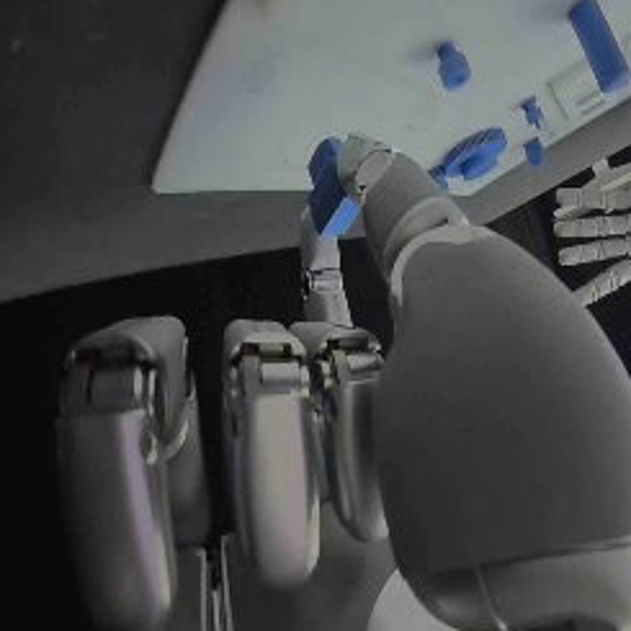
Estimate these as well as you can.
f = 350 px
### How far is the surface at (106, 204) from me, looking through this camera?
17.3 centimeters

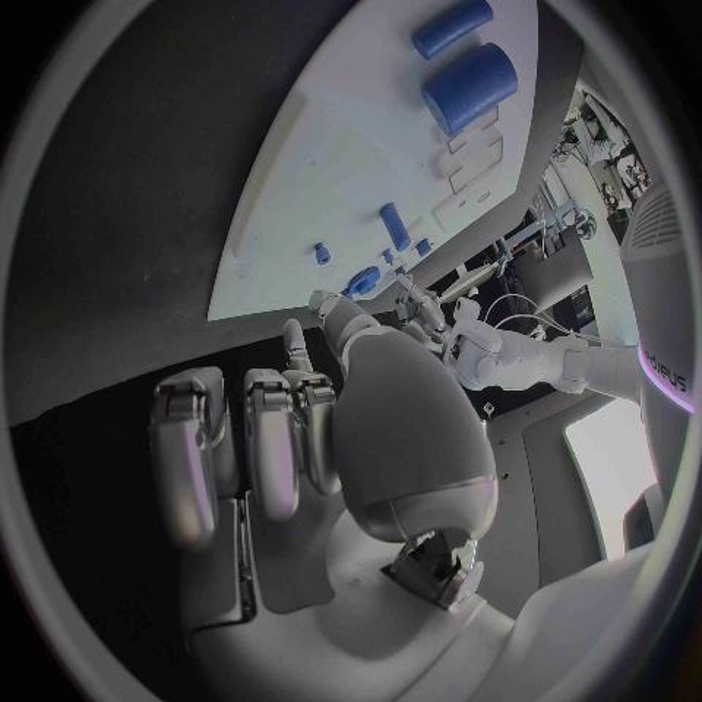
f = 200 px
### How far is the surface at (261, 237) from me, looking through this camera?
12.8 centimeters

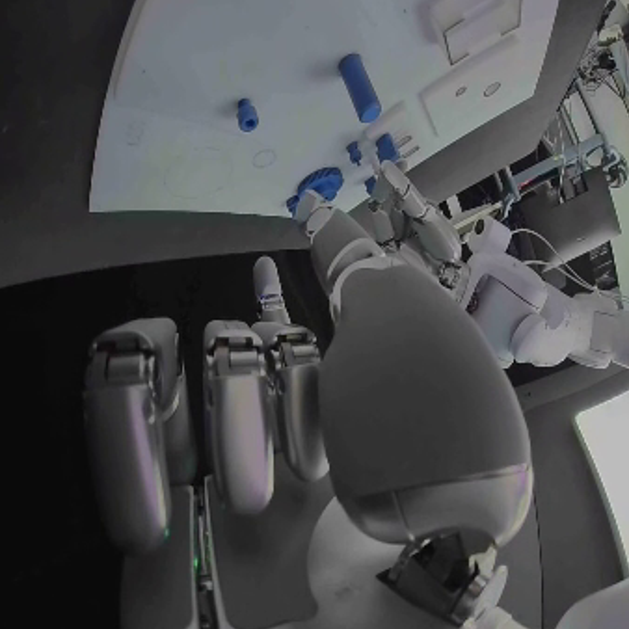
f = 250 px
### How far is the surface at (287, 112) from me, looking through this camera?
15.7 centimeters

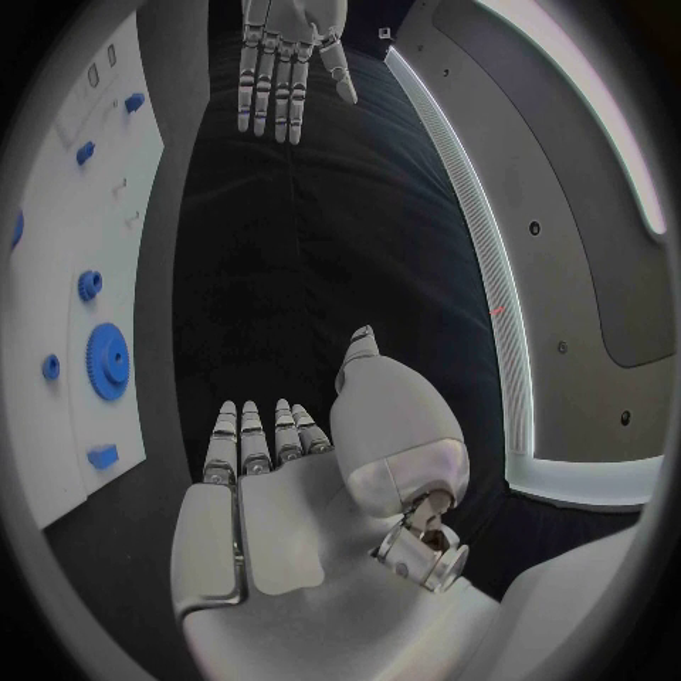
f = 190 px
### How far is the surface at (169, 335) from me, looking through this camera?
25.3 centimeters

